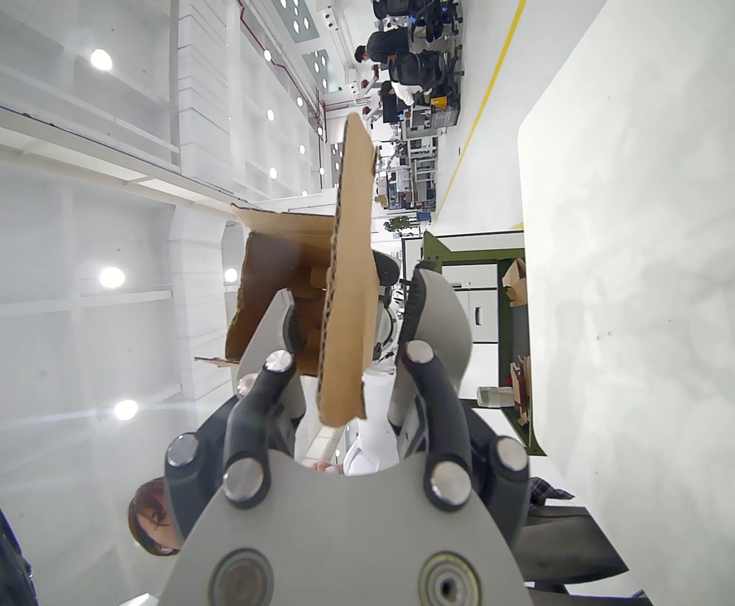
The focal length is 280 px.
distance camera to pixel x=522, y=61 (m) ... 1.424
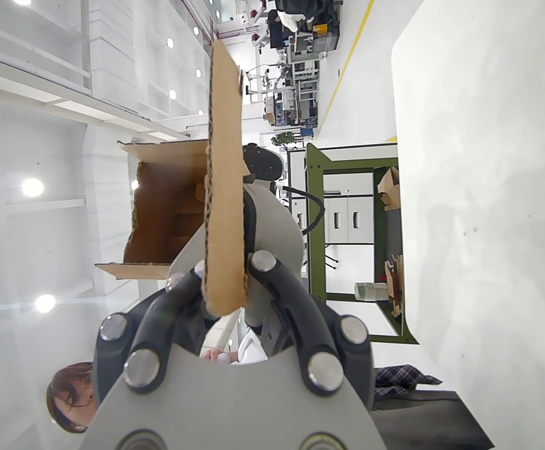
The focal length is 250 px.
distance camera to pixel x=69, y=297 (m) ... 3.266
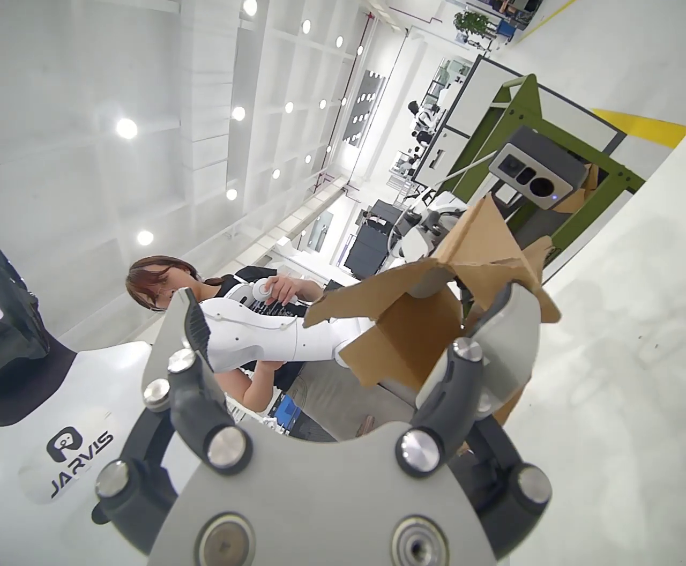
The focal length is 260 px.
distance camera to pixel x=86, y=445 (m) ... 0.234
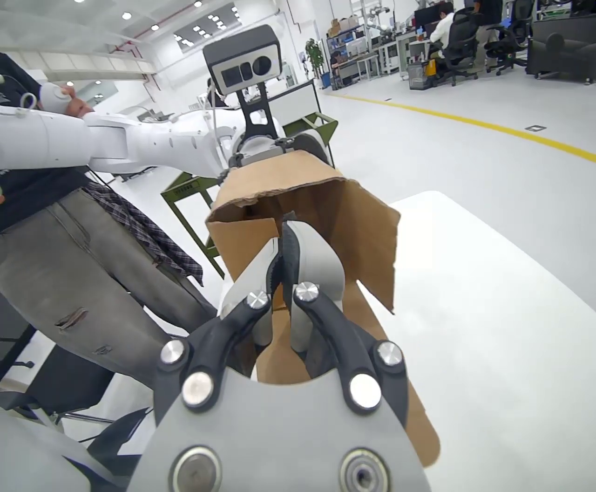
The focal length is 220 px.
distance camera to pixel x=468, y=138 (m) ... 1.538
